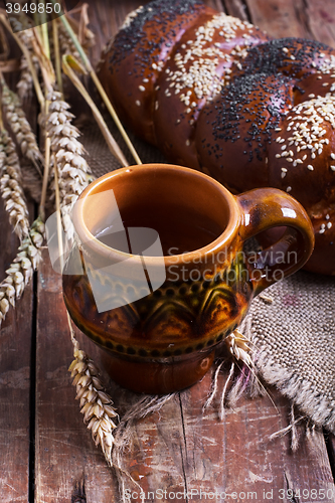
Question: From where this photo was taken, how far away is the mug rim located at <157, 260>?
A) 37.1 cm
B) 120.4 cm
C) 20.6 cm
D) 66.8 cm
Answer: A) 37.1 cm

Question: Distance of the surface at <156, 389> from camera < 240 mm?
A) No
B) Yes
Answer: A) No

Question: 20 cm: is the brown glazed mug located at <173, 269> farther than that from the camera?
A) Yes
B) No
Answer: A) Yes

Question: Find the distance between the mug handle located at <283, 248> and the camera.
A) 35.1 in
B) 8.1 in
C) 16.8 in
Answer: C) 16.8 in

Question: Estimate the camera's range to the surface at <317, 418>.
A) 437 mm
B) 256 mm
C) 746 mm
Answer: A) 437 mm

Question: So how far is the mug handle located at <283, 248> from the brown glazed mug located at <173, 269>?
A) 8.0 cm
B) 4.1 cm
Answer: A) 8.0 cm

